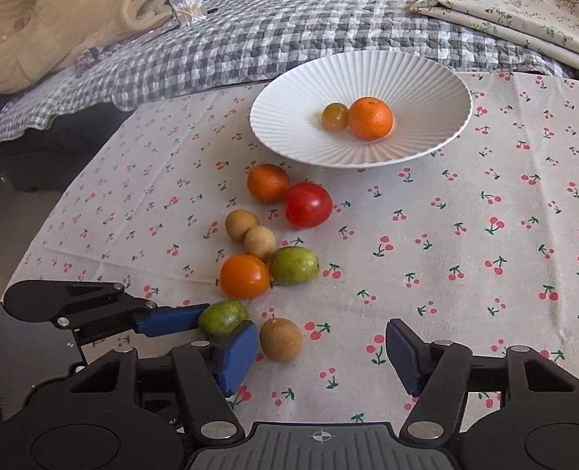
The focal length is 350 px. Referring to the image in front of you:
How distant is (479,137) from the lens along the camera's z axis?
29.8 centimetres

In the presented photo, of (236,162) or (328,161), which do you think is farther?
(236,162)

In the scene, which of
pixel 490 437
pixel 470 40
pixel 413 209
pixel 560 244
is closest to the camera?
pixel 490 437

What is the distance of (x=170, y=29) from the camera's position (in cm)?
72.7

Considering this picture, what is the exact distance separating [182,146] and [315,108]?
0.180m

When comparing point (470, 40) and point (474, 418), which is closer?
point (474, 418)

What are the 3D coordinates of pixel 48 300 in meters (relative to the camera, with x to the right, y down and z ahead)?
(-0.150, 0.038, 0.178)

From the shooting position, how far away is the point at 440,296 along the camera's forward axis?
21.4 centimetres

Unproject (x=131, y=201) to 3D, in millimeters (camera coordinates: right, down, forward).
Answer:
(-189, -40, 389)

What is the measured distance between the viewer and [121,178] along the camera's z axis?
43.0 centimetres

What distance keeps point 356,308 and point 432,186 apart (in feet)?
0.418

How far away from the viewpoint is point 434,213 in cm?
26.0

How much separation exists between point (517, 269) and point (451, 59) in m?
0.288

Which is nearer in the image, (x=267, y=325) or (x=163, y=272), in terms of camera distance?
(x=267, y=325)

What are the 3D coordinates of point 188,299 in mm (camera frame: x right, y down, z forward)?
(-82, 52, 274)

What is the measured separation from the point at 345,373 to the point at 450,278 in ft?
0.313

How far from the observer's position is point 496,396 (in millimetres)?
161

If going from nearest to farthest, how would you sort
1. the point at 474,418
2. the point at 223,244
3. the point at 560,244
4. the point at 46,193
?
the point at 474,418, the point at 560,244, the point at 223,244, the point at 46,193

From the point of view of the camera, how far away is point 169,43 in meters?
0.567

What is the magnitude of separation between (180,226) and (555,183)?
0.351 metres

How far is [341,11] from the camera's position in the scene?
454 millimetres

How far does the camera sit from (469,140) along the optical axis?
299 mm

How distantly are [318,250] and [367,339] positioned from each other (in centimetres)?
8.4
